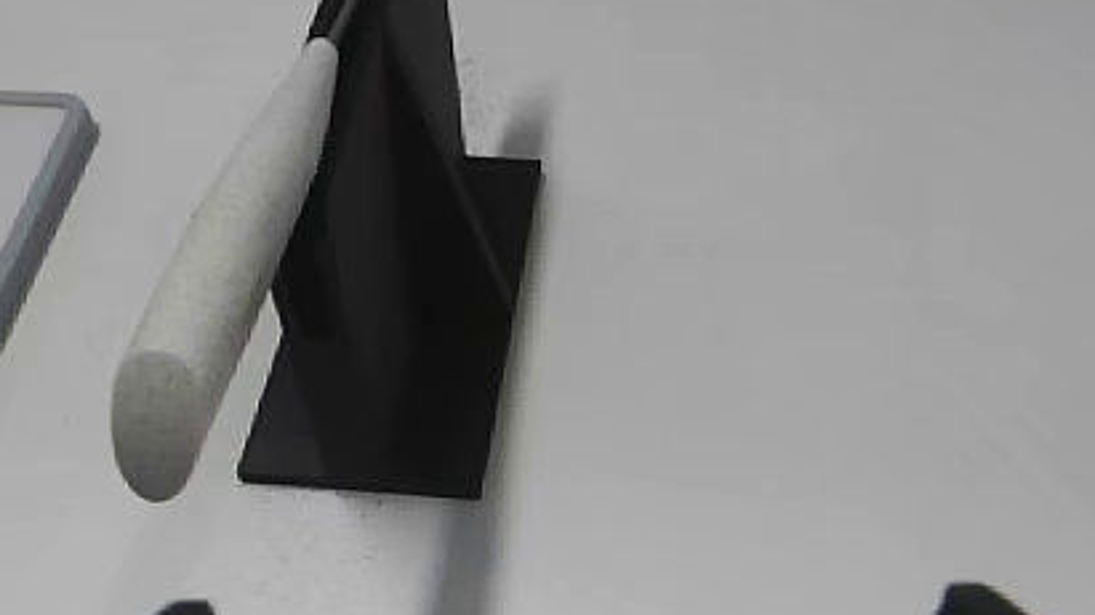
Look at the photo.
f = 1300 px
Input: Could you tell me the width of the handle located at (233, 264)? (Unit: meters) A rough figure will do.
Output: Looks like 0.02 m.
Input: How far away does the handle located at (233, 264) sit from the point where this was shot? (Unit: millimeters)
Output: I'd estimate 274 mm.
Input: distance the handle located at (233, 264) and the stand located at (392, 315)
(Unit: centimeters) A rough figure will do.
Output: 13 cm or so.
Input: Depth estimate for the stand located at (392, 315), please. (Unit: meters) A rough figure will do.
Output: The depth is 0.40 m.
